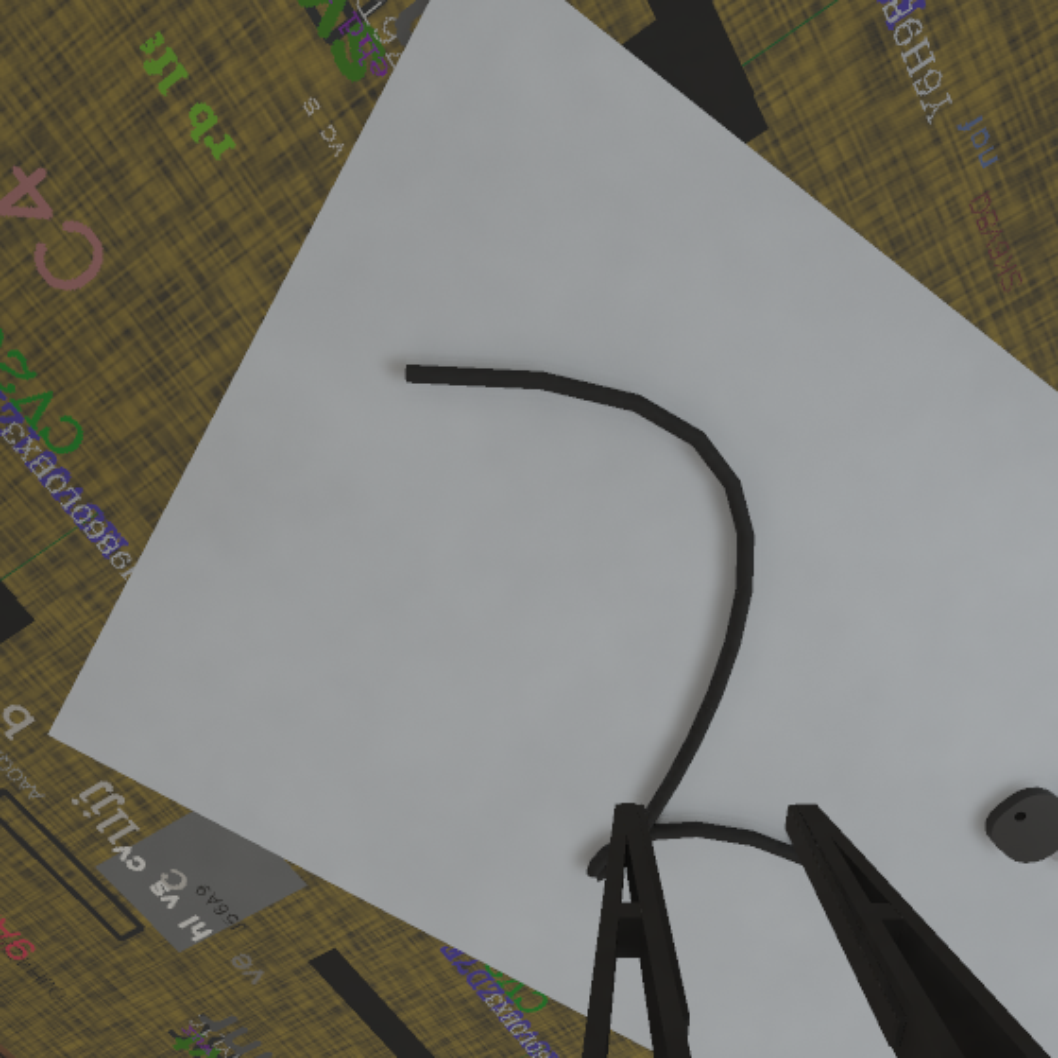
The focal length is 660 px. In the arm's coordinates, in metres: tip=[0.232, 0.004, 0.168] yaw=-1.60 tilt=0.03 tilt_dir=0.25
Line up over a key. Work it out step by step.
Key: pixel (1026, 826)
Where the gripper would land: (638, 600)
Gap right in the picture ≈ 0.140 m
Gap up in the picture ≈ -0.084 m
Picture right, in the arm's axes = (cos(yaw), sin(yaw)) = (cos(-1.60), sin(-1.60)) = (-0.029, -1.000)
Picture up, in the arm's axes = (-sin(yaw), cos(yaw)) = (1.000, -0.029)
Move = gap right · picture right + gap up · picture up = 0.140 · (-0.029, -1.000) + (-0.084) · (1.000, -0.029) = (-0.088, -0.138) m
New position = tip + move = (0.232, 0.004) + (-0.088, -0.138) = (0.144, -0.134) m
Length of the move = √((-0.088)² + (-0.138)²) = 0.164 m
Lined up before moving (within 0.02 m)? 0.164 ≥ 0.02, so no
